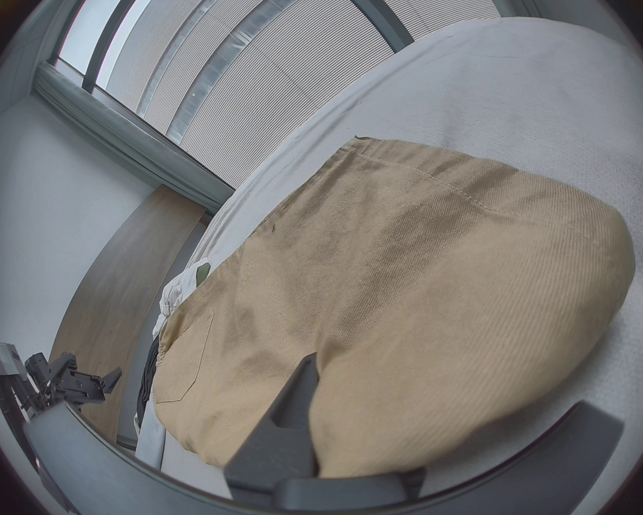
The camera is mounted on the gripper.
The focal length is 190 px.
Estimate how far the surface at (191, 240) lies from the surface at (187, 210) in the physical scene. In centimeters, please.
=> About 21.2 cm, straight-line.
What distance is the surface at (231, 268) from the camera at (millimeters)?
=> Its depth is about 249 mm.
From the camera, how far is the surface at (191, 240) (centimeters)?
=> The depth is 108.5 cm.
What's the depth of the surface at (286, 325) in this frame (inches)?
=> About 5.0 in from the camera.
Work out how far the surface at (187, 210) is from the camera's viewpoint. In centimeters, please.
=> About 108.3 cm from the camera.
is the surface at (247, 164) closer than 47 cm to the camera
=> No
